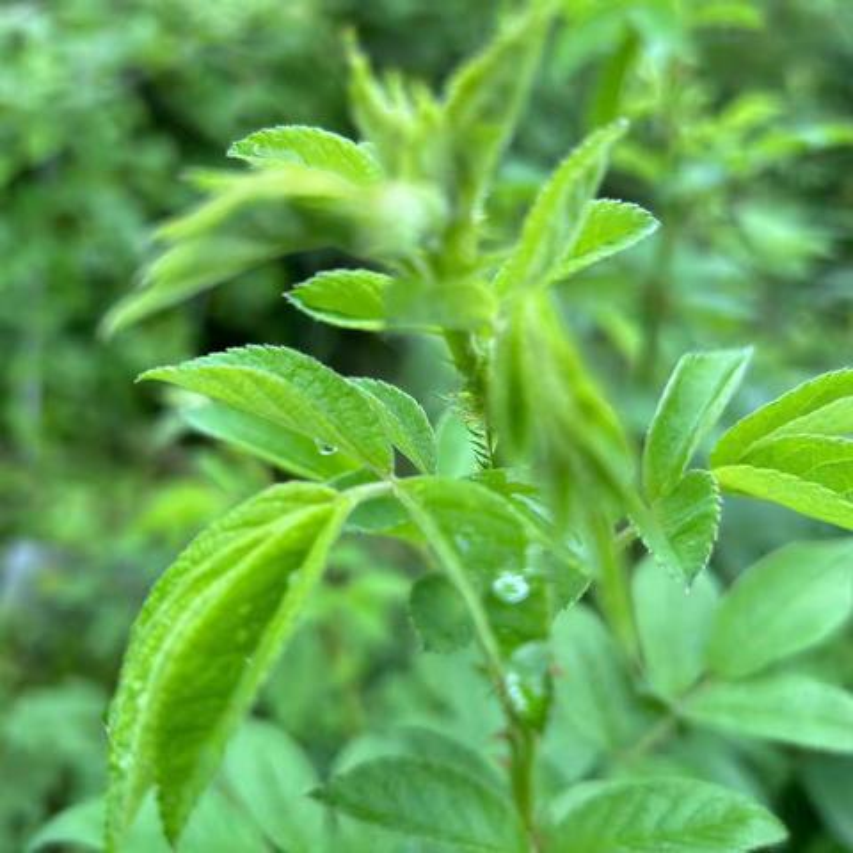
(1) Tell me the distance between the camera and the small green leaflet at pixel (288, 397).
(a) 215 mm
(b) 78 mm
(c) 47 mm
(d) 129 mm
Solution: a
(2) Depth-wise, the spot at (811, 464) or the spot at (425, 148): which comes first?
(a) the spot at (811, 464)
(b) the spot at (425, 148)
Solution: b
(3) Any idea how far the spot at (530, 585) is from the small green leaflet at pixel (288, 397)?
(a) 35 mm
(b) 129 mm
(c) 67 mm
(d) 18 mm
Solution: a
